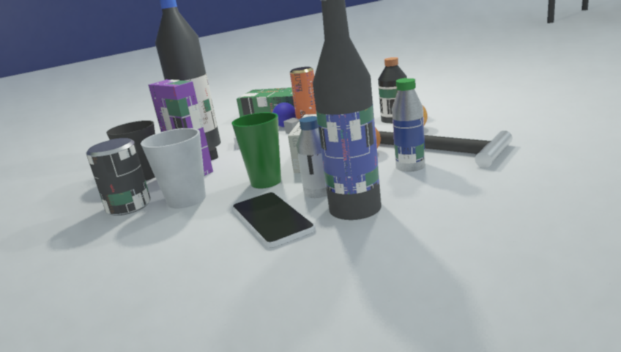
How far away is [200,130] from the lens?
0.850m

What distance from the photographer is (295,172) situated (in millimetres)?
826

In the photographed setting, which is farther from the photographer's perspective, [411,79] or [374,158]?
[411,79]

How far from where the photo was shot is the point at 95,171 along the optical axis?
2.400ft

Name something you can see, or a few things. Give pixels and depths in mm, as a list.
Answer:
- hammer [463, 145]: 795 mm
- bottle [310, 158]: 697 mm
- phone [272, 219]: 657 mm
- can [302, 91]: 1016 mm

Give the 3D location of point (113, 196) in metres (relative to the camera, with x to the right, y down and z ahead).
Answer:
(-0.312, 0.032, 0.742)

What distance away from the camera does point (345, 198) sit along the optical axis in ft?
2.071

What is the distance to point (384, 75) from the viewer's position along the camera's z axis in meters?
0.991

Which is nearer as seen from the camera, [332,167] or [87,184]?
[332,167]

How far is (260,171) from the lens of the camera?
30.22 inches

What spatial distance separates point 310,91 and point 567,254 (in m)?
0.642

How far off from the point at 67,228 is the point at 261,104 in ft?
1.773

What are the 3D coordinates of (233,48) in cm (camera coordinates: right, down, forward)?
(-45.2, -74.3, 274.1)

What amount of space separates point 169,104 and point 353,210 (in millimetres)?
402

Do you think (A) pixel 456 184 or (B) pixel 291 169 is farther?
(B) pixel 291 169

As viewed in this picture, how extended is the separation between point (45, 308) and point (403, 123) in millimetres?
547

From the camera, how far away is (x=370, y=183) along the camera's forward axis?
2.060 ft

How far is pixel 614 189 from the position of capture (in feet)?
2.047
